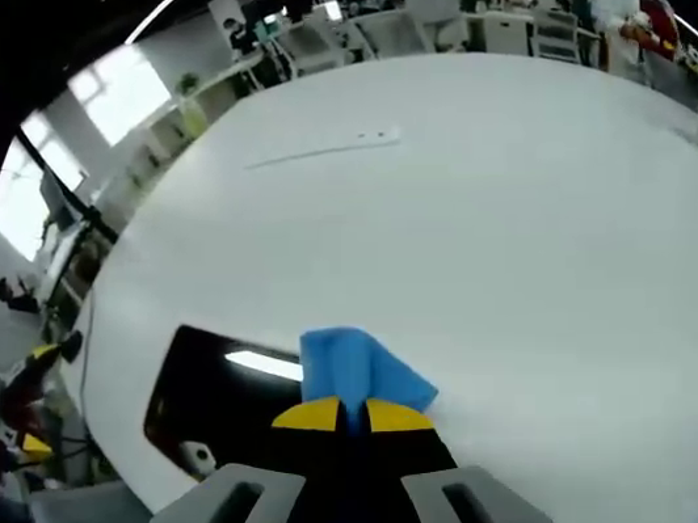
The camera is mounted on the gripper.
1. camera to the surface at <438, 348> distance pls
approximately 20.3 cm
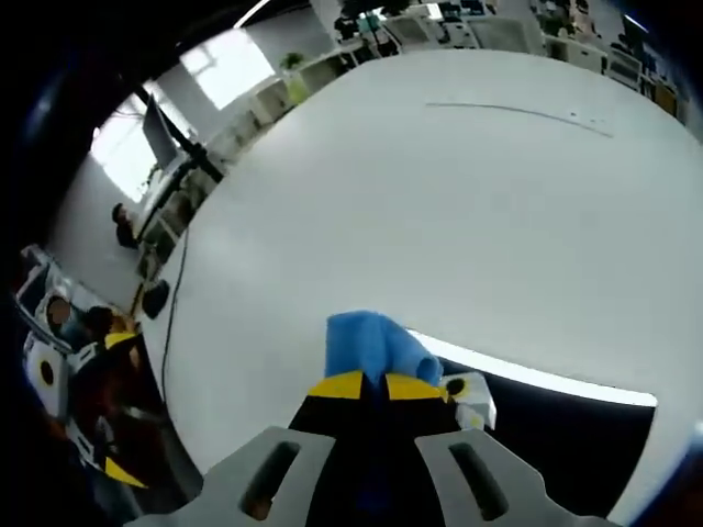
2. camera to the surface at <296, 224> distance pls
approximately 24.1 cm
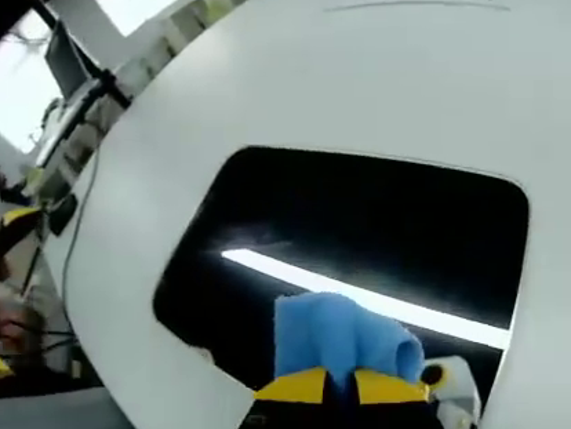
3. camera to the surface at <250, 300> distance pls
approximately 16.6 cm
